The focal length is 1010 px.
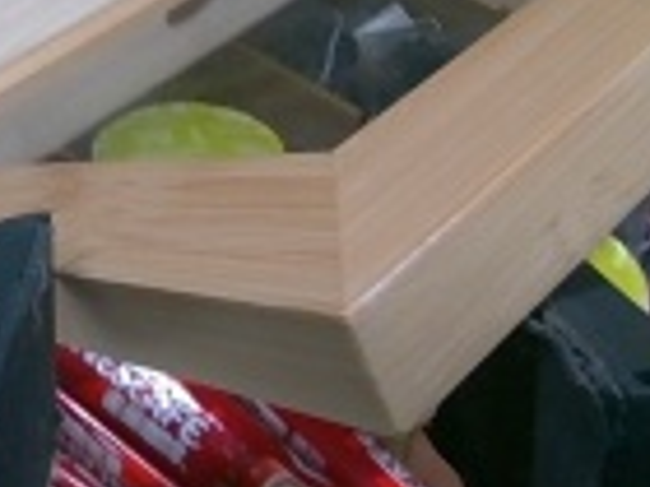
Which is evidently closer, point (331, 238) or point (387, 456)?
point (331, 238)

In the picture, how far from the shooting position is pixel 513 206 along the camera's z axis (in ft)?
0.295

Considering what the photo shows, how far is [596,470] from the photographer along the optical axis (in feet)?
0.253

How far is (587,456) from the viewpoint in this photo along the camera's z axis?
0.079 meters

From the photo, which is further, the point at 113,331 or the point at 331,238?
the point at 113,331

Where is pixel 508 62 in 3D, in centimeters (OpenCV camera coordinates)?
(1.9, -1.9, 11.2)

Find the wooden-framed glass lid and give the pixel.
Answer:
(485, 132)

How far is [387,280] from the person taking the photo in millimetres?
82

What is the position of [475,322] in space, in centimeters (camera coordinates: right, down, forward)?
(1.2, 0.7, 8.9)

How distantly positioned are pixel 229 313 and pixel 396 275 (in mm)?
17

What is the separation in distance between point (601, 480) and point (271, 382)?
3.0 centimetres

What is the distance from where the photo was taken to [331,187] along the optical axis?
99mm

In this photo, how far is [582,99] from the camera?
0.097 m

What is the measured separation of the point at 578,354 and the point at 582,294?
0.013 metres

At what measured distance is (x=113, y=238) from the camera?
0.114 metres

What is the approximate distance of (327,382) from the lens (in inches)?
3.46

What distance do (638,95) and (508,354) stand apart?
1.13 inches
